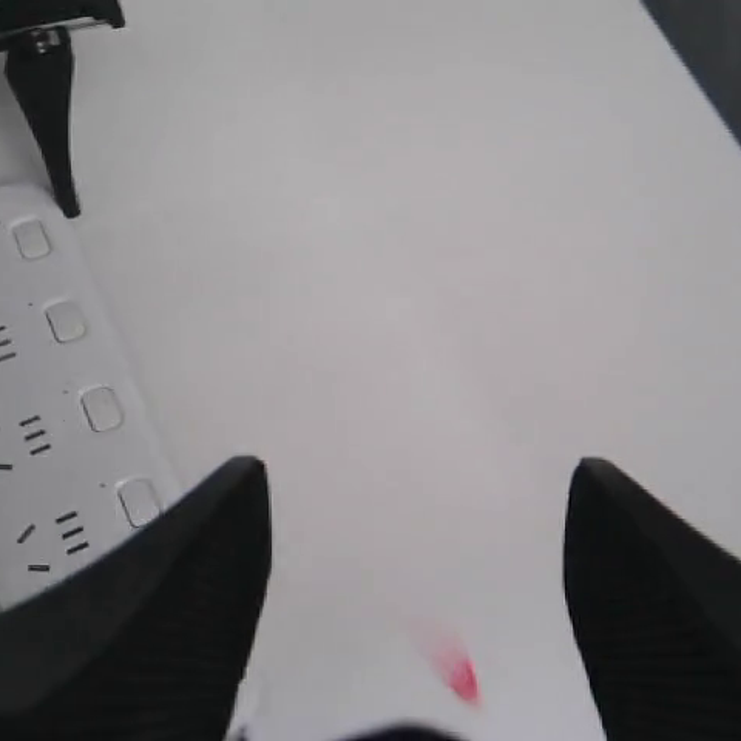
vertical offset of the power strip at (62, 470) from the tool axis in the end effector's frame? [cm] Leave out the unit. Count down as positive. 7.7
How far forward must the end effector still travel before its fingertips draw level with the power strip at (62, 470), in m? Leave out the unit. 0.160
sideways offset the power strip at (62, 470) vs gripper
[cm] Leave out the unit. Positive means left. 13.3
